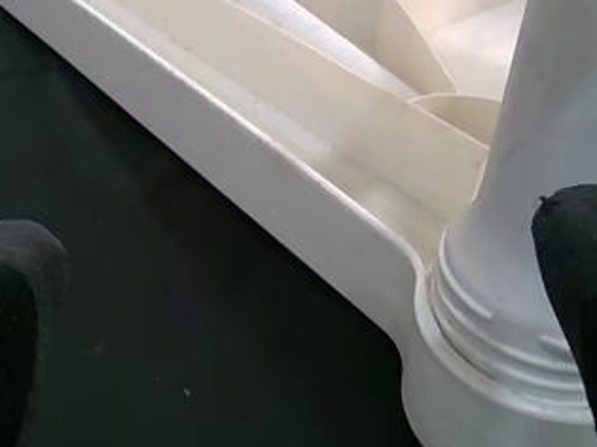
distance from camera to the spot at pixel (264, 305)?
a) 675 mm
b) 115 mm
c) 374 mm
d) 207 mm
d
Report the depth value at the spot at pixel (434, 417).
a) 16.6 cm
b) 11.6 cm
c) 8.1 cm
a
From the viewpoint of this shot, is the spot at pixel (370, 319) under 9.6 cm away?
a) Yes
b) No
b
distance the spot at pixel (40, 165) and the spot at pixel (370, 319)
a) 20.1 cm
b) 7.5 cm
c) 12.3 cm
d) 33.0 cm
c
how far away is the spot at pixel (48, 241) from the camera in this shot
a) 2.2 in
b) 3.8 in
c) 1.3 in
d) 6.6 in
b
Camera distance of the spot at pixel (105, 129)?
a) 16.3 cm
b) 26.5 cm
b
